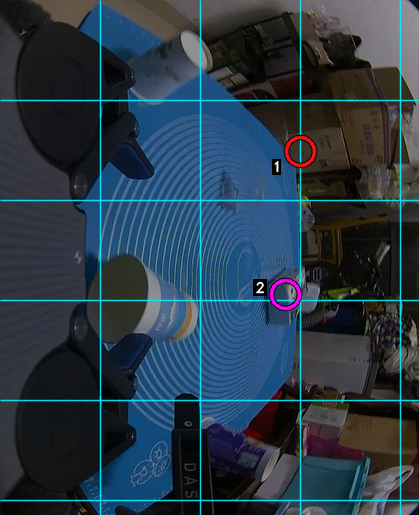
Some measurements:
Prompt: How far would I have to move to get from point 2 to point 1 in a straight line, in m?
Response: 0.875 m

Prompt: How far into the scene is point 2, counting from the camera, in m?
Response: 0.450 m

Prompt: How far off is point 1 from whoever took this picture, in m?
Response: 1.026 m

